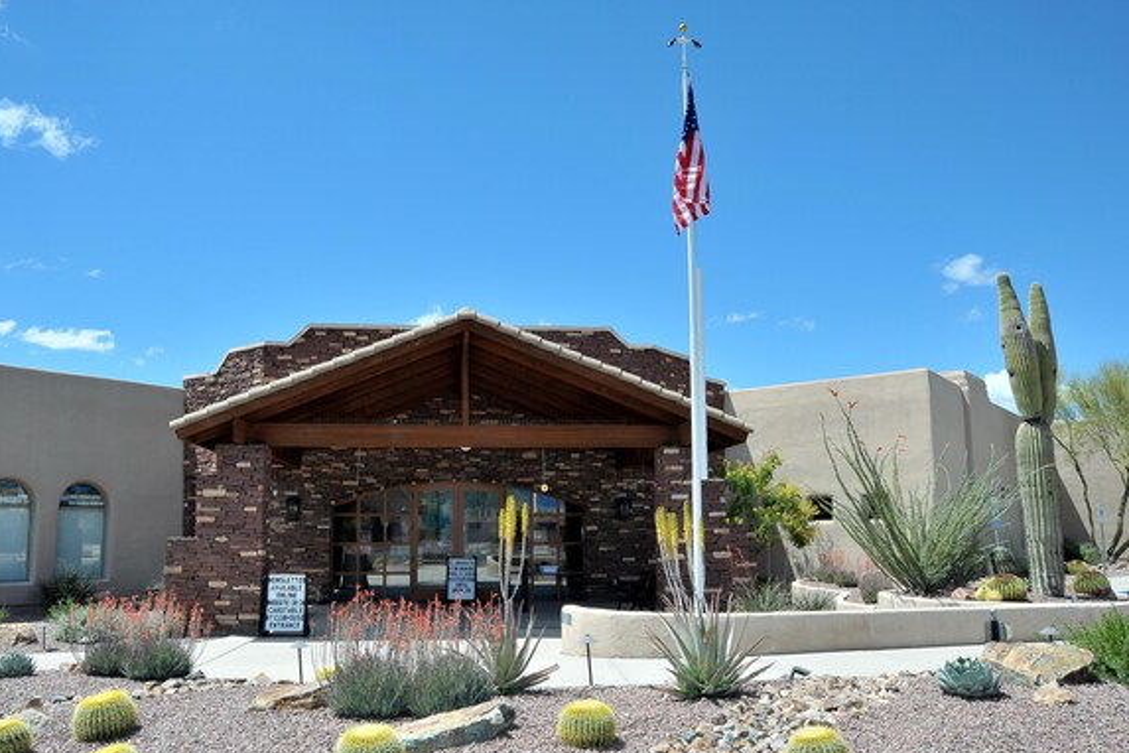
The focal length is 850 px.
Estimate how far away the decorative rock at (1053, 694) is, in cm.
682.2
